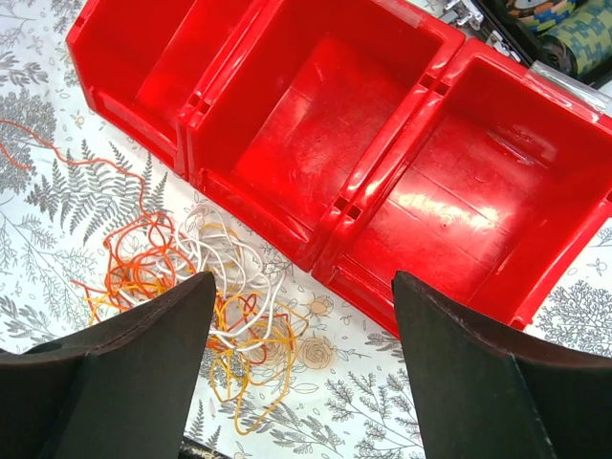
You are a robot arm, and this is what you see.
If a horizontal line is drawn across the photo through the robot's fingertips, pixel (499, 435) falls below it.
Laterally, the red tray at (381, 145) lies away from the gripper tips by 46 millimetres right.
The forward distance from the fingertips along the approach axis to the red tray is 105 millimetres.
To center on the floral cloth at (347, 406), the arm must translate right.
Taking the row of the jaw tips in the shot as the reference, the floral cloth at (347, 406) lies below it.
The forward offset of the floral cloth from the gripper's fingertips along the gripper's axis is 7 millimetres.
